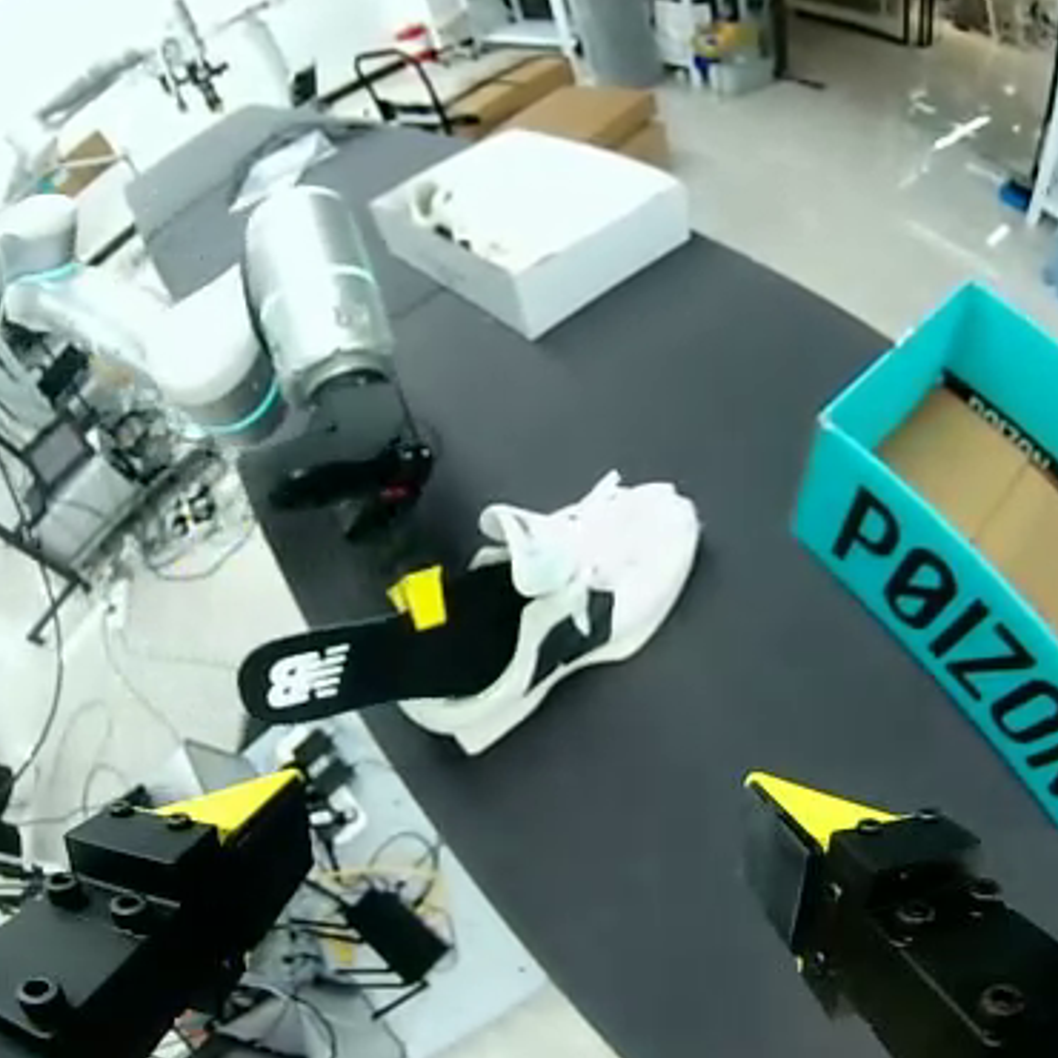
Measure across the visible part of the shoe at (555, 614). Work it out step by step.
True size ≈ 22.8 cm
Edges: (505, 734), (615, 476)
Size in the image = √((615 − 505)² + (734 − 476)²) = 280 px
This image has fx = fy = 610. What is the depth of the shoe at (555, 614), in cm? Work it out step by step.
Depth = focal length × true size ÷ size in the image = 610 × 22.8 ÷ 280 = 49.7 cm
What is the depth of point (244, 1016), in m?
0.791
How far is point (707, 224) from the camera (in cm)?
191.1
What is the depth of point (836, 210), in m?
1.837
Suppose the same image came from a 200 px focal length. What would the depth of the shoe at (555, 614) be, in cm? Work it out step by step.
Depth = focal length × true size ÷ size in the image = 200 × 22.8 ÷ 280 = 16.3 cm
